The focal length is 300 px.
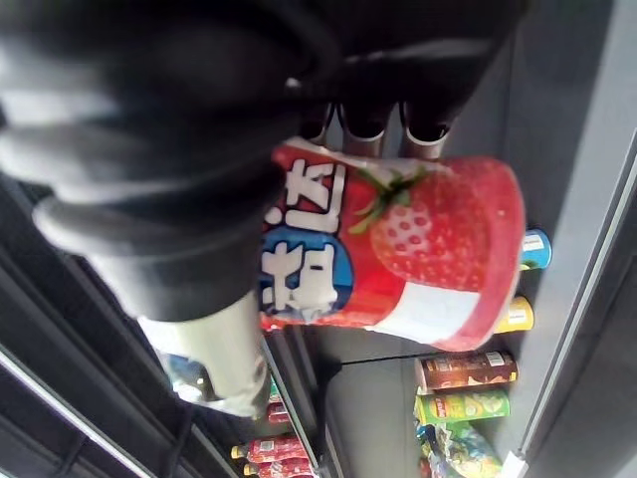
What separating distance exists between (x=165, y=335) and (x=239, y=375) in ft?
0.075

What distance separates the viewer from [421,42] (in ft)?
0.210

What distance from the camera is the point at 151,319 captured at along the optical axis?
66 millimetres

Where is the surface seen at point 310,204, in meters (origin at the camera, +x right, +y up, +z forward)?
(0.000, 0.014, 0.090)

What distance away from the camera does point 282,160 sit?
92 mm

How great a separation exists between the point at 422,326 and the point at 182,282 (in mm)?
71

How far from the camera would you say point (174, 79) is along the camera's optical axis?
4.2 cm

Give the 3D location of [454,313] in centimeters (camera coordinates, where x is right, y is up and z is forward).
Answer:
(4.3, -1.9, 9.0)

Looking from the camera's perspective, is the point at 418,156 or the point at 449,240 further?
the point at 418,156

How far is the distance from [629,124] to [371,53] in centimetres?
38.0

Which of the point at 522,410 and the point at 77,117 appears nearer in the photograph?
the point at 77,117

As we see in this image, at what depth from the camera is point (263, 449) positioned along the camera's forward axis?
940mm

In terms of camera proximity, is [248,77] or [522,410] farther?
[522,410]

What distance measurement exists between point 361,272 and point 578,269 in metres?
0.461

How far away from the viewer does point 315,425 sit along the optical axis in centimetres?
80.3

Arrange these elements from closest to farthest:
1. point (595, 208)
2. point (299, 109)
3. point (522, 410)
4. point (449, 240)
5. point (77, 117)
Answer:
point (77, 117) → point (299, 109) → point (449, 240) → point (595, 208) → point (522, 410)

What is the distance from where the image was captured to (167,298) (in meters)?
0.062

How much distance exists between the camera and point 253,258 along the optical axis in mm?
68

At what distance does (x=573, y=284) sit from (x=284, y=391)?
0.543 m

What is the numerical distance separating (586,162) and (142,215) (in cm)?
46.6

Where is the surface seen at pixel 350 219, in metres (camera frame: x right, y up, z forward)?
(0.012, 0.009, 0.089)

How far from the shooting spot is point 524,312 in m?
0.523

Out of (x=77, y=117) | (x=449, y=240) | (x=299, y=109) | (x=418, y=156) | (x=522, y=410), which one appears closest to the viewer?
(x=77, y=117)
